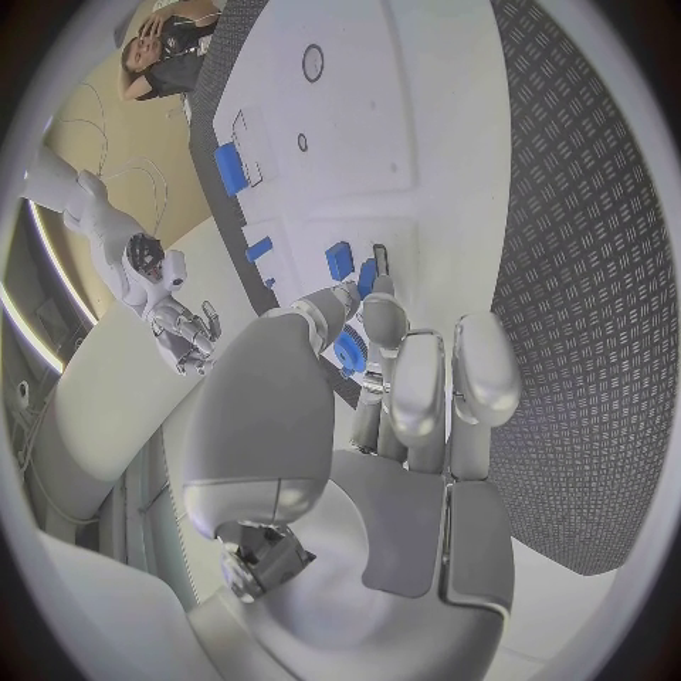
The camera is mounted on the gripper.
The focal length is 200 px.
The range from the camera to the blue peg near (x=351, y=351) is 23.2 cm.
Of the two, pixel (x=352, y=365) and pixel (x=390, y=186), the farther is pixel (x=352, y=365).
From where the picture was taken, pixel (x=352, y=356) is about 23.4 cm away.
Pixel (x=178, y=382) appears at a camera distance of 127.5 cm.
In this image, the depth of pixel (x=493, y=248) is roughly 7.6 cm.
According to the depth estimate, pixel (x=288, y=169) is 15.0 cm from the camera.
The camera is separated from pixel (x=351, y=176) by 10.8 cm.
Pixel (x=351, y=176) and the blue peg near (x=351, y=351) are 15.6 cm apart.
